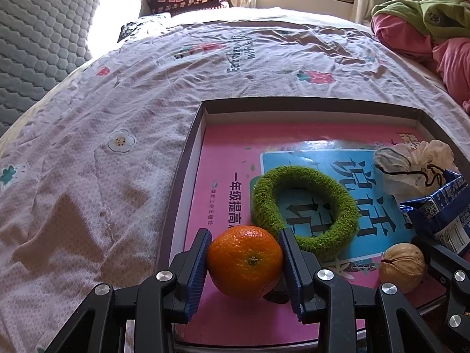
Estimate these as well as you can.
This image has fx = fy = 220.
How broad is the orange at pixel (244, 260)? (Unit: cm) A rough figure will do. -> Roughly 4 cm
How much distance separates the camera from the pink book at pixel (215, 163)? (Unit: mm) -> Roughly 195 mm
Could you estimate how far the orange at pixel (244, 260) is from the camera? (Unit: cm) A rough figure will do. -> Roughly 9 cm
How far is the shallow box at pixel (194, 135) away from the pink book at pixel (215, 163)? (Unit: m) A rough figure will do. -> Roughly 0.03 m
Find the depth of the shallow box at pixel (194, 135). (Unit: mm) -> Roughly 191 mm
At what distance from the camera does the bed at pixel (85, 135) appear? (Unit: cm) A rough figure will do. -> Roughly 21 cm
